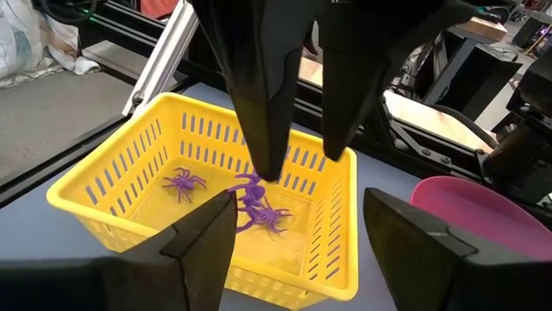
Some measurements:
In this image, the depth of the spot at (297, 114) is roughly 318 mm.
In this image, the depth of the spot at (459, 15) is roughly 101 mm.
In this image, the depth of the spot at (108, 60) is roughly 1655 mm.
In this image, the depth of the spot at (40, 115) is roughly 1251 mm.
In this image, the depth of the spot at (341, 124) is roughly 127 mm.
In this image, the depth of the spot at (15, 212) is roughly 180 mm.
